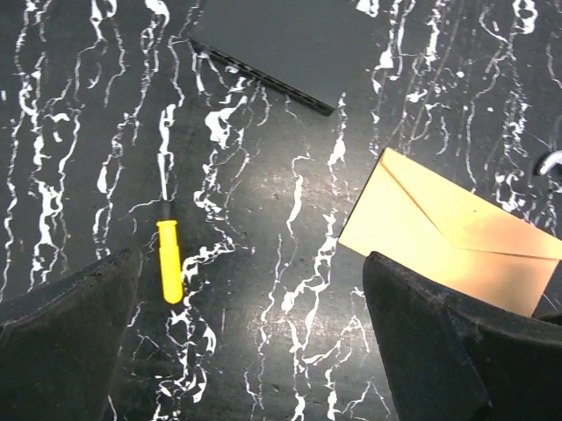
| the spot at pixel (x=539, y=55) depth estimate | 16.6 inches |
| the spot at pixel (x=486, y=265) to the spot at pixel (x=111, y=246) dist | 15.3 inches |
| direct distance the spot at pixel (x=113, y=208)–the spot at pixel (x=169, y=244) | 2.8 inches |
